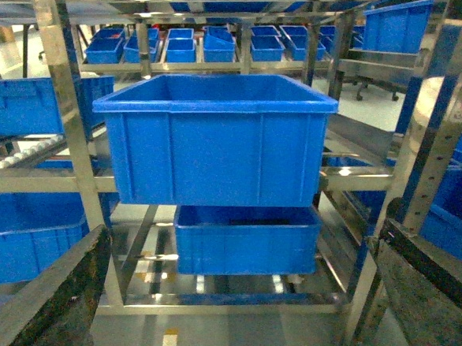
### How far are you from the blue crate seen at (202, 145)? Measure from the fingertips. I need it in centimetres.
37.5 centimetres

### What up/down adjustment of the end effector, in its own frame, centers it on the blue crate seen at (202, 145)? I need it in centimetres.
down 14.5 centimetres

